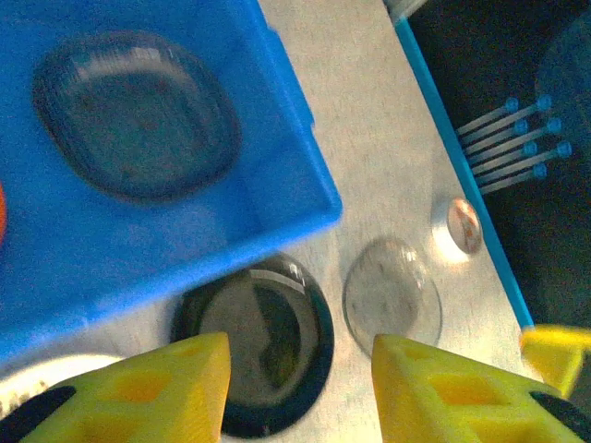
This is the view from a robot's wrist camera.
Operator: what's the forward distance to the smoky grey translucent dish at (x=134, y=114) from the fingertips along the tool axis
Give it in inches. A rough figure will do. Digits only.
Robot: 9
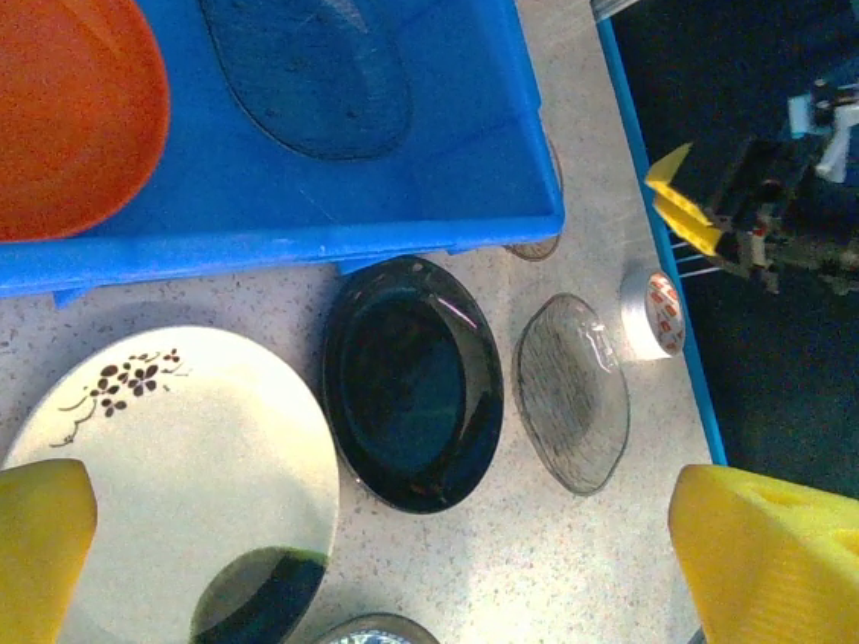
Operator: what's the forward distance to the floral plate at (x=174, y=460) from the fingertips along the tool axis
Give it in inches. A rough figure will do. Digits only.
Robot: 5
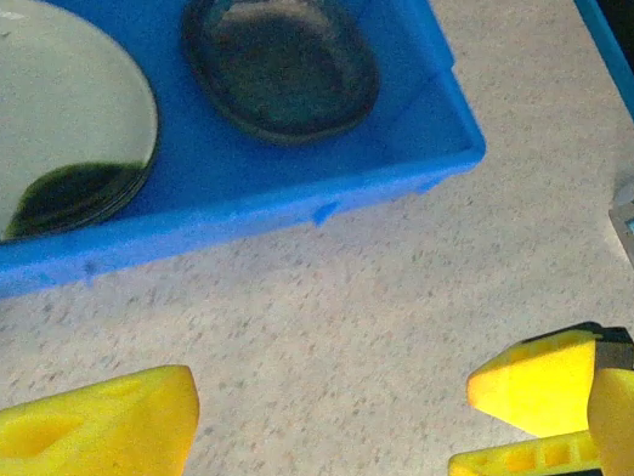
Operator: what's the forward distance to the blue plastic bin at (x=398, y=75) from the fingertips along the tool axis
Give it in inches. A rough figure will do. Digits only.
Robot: 13
